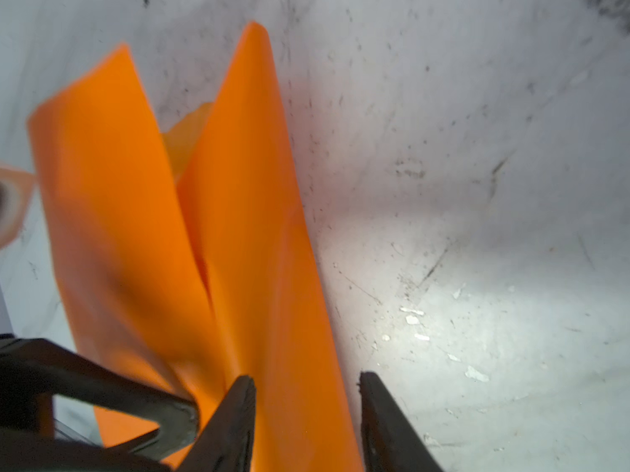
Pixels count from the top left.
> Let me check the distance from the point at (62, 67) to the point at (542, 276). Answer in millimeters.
roughly 394 millimeters
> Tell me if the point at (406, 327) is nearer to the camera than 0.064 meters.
Nope.
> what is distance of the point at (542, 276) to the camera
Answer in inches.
Roughly 4.8 inches.
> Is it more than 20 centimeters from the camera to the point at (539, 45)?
Nope.
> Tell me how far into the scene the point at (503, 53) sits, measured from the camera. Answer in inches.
Maybe 4.4 inches.
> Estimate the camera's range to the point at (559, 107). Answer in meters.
Around 0.109 meters.
